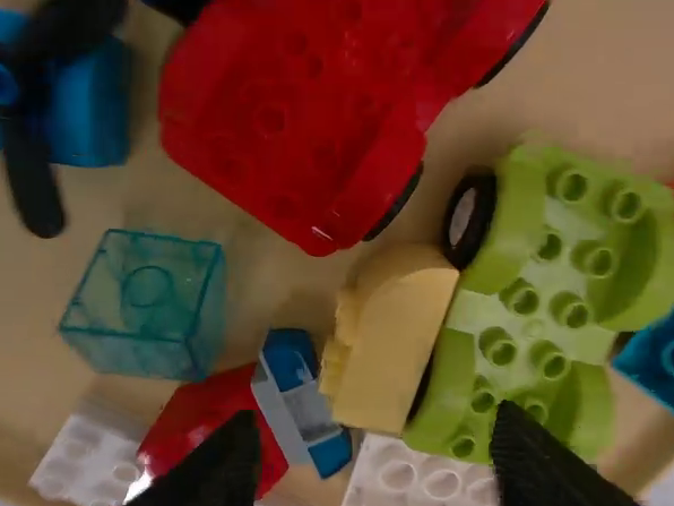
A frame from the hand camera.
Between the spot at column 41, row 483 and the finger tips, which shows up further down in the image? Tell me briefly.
In the image, the spot at column 41, row 483 appears further down.
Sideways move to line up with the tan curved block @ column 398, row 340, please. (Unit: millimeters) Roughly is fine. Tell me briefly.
Approximately 6 mm to the right.
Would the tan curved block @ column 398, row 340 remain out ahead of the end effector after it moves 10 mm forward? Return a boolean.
True
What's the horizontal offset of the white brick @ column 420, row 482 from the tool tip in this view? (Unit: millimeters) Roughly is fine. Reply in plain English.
Roughly 15 mm to the right for the white brick @ column 420, row 482.
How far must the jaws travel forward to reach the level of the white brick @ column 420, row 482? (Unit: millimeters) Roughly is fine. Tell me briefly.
Roughly 29 mm ahead of the tips.
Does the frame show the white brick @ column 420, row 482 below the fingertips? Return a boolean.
True.
